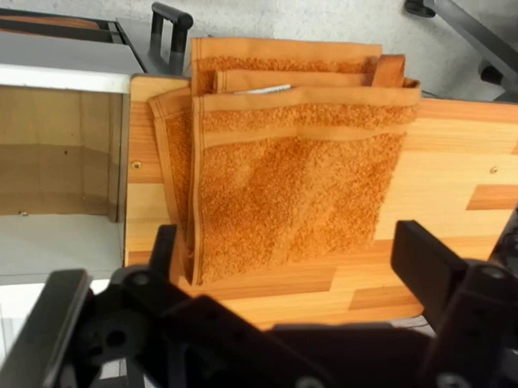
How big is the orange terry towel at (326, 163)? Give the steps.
Real span ≈ 16.8 cm
Edges: (192, 192), (401, 147)
Span in pixels = √((401 − 192)² + (192 − 147)²) = 214 px
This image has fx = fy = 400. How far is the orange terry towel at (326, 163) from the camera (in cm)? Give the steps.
Distance = focal length × real span ÷ span in pixels = 400 × 16.8 ÷ 214 = 31.4 cm
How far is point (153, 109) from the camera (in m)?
0.263
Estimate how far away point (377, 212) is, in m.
0.340
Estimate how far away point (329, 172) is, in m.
0.310
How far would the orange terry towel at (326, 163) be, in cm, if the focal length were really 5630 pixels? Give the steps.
Distance = focal length × real span ÷ span in pixels = 5630 × 16.8 ÷ 214 = 442.0 cm
